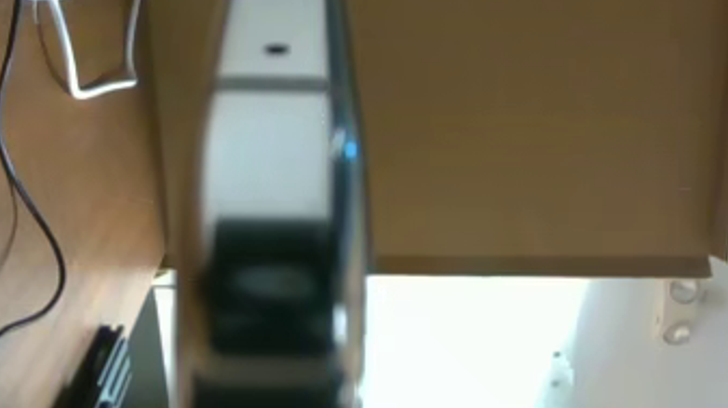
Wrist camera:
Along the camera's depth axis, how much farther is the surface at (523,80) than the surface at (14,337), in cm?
44.7 centimeters.
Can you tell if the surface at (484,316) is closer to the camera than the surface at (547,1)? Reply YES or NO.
NO.
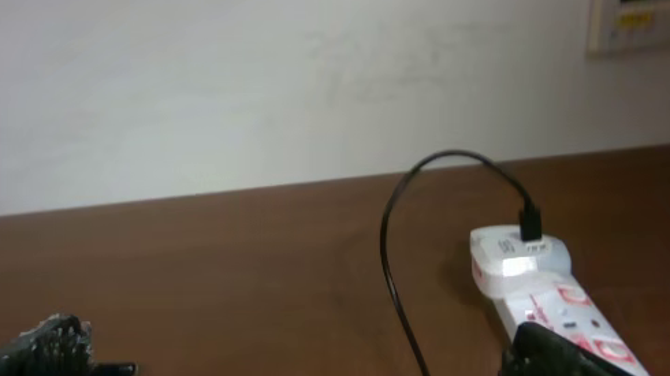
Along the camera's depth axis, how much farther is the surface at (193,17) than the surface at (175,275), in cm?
7.2 centimeters.
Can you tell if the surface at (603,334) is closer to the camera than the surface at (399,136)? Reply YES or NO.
YES.
